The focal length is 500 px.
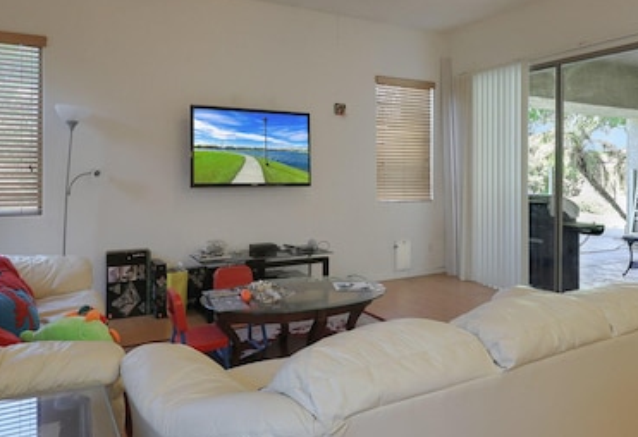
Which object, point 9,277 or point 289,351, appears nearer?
point 9,277

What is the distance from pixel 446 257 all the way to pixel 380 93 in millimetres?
2074

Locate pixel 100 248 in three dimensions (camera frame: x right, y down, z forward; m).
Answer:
(-1.83, 0.23, 4.25)

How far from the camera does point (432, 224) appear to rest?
234 inches

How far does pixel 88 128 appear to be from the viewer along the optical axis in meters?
4.11

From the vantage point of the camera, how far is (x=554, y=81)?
4743 mm

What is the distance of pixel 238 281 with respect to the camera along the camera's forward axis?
3769 millimetres

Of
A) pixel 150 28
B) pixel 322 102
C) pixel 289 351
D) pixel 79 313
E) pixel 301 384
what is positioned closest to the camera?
pixel 301 384

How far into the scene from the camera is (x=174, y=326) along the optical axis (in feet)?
9.58

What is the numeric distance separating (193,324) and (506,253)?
10.5 feet

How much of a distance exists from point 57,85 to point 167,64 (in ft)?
2.99

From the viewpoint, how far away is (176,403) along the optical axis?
129 centimetres

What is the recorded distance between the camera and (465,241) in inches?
227

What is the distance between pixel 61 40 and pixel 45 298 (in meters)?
2.08

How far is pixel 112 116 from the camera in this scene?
4186 mm

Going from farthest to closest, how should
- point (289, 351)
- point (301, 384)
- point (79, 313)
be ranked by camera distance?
1. point (289, 351)
2. point (79, 313)
3. point (301, 384)

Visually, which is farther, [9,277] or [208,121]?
[208,121]

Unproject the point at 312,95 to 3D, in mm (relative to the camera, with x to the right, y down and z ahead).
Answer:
(-71, -1285, 5083)

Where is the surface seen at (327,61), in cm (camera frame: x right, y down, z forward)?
(9, -166, 512)

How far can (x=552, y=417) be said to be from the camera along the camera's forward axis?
4.99 ft

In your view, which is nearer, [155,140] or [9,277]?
[9,277]

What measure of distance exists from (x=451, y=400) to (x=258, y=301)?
2.00m

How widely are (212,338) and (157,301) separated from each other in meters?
1.44
